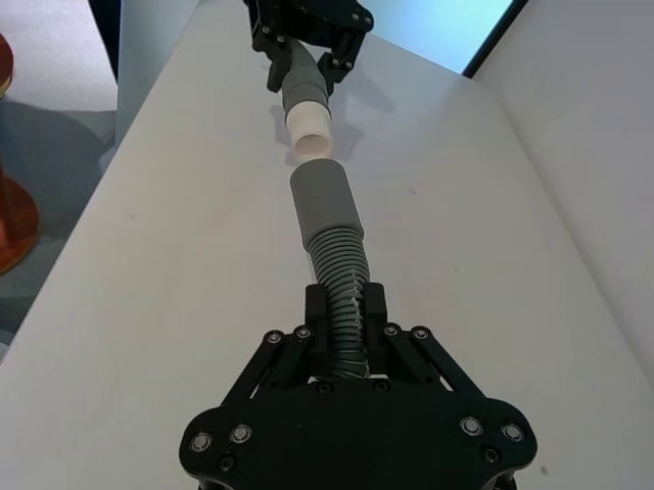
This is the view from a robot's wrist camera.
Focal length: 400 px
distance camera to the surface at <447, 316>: 322 mm.
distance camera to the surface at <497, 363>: 309 mm.
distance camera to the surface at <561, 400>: 306 mm.
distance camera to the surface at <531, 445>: 97 mm.
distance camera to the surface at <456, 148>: 516 mm.
